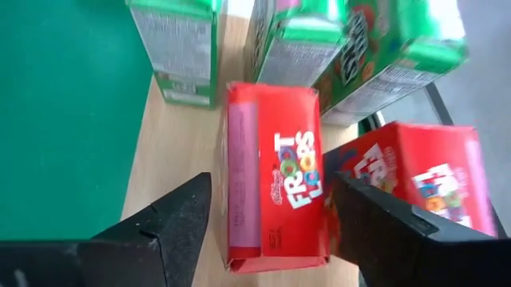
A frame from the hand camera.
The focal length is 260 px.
Tell me whether the upright red box seen at 275,183 is above or below the gripper axis in the wrist view, and how far.
0.3 inches up
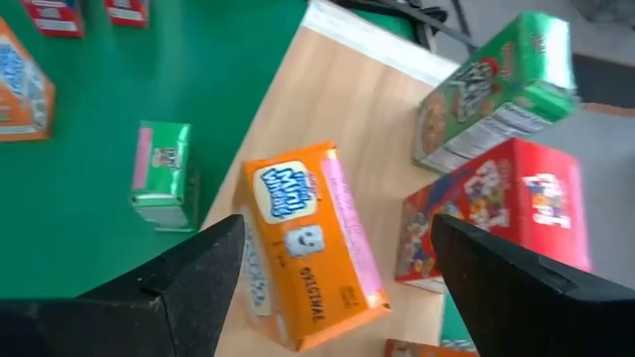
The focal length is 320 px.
Tell me whether the upright orange box seen at 310,243 is above or below the gripper axis in the wrist view, and how far.
0.3 inches down
